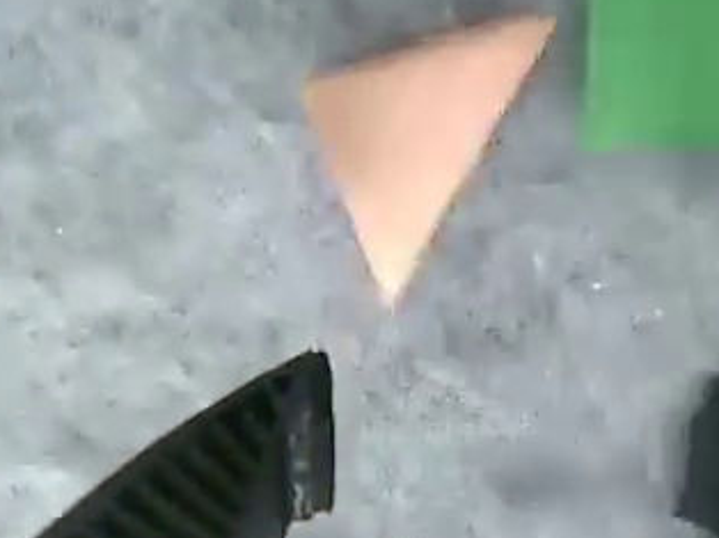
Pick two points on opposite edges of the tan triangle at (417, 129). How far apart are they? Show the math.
True span ≈ 2.5 cm
Edge pixels: (321, 74), (478, 164)
Span in pixels = sqrt((478 - 321)^2 + (164 - 74)^2) = 181 px
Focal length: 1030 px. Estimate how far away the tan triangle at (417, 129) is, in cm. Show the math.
Distance = focal length * true span / span in pixels = 1030 * 2.5 / 181 = 14.2 cm
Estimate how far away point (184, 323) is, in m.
0.161
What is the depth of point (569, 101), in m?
0.143
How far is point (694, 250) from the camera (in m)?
0.150
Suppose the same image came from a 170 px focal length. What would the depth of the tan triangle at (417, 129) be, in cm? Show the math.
Distance = focal length * true span / span in pixels = 170 * 2.5 / 181 = 2.3 cm
